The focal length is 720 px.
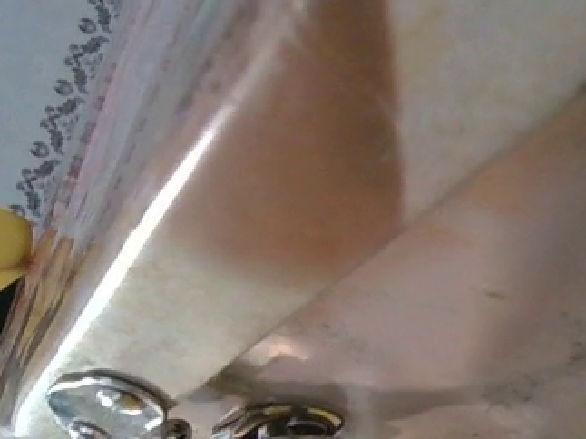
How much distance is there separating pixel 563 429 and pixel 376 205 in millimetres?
50

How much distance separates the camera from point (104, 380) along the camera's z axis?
76 millimetres

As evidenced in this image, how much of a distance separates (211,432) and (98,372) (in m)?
0.022

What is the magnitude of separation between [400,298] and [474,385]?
19 millimetres

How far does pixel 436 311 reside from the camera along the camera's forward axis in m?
0.061

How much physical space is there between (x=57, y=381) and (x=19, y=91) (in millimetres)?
647

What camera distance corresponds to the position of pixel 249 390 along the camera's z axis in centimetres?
8.0

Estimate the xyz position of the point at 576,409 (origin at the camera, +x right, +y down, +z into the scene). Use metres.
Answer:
(0.032, 0.021, 0.076)

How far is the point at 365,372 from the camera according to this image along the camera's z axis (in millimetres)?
72

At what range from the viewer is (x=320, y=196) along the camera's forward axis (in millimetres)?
47

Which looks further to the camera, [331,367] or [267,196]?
[331,367]

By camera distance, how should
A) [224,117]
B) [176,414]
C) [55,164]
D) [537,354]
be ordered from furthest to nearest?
[55,164]
[176,414]
[537,354]
[224,117]

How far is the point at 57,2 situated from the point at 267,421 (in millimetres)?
671

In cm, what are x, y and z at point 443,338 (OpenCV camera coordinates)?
(1.4, 1.1, 6.4)

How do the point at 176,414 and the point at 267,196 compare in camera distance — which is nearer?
the point at 267,196

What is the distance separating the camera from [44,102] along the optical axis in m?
0.683

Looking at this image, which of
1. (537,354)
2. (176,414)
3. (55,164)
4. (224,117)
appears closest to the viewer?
(224,117)

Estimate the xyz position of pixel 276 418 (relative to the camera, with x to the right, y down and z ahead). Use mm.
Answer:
(-2, 23, 83)

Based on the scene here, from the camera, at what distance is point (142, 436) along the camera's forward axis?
0.276 feet

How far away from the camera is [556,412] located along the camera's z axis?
7.7cm

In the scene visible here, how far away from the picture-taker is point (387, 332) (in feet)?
0.211
